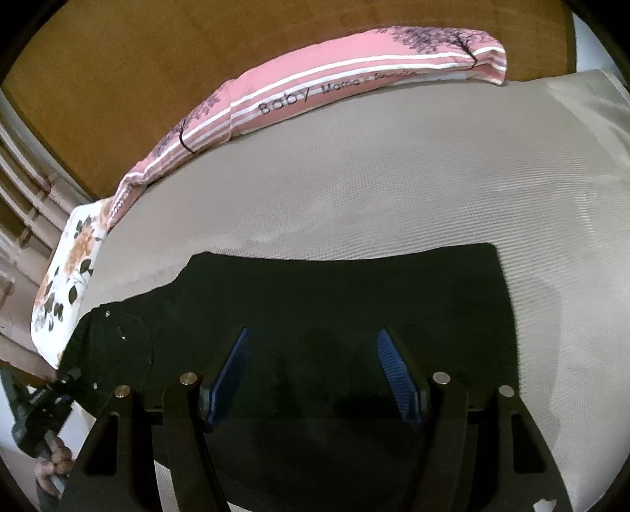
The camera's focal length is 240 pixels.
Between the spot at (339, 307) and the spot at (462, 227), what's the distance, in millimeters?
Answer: 123 mm
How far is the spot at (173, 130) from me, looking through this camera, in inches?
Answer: 17.1 in
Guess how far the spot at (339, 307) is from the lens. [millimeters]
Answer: 171 mm
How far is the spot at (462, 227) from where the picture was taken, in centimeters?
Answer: 17.4 cm
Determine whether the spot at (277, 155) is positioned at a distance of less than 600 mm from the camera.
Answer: yes
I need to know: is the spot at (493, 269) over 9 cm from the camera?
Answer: yes
